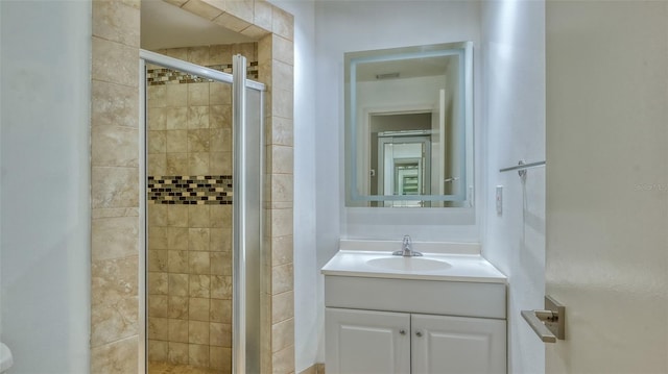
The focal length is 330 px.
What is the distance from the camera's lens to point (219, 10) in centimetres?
159

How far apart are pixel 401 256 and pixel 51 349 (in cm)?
159

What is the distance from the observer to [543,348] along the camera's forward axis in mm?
1066

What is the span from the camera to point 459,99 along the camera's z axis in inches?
77.9

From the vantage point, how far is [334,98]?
2162mm

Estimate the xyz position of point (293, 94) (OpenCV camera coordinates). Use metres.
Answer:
(-0.24, -0.56, 1.97)

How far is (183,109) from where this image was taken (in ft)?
5.08

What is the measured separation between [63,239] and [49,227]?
59 millimetres

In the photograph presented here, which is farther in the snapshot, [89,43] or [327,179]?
[327,179]

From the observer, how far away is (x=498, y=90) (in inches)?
62.0

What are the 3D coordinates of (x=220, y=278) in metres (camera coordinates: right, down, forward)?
(-0.57, 0.47, 1.66)

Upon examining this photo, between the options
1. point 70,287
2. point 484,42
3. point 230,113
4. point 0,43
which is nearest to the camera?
point 0,43

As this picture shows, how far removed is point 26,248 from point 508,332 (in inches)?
71.4

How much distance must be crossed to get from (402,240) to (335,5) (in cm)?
158

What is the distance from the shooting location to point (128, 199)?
124cm

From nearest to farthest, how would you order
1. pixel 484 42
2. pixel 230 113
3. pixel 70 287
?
pixel 70 287 → pixel 230 113 → pixel 484 42

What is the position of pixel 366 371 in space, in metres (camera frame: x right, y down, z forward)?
(0.16, 0.91, 1.61)

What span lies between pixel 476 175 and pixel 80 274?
1.96 metres

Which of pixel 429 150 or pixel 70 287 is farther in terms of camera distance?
pixel 429 150

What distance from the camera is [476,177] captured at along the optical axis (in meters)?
1.98

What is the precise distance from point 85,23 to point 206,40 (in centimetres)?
111

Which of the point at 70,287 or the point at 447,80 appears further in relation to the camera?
the point at 447,80

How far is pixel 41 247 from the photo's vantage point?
39.3 inches
